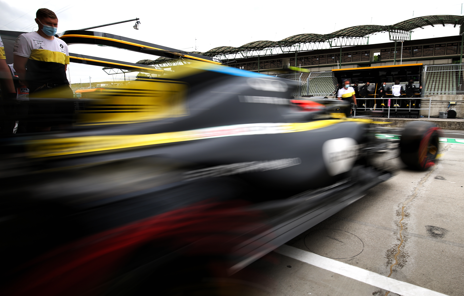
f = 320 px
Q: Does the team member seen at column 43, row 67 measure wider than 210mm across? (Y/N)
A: Y.
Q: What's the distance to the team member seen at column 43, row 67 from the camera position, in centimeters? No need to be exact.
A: It's roughly 290cm from the lens.
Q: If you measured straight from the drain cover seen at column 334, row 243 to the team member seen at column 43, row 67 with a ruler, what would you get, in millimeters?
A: Straight line: 3054mm.
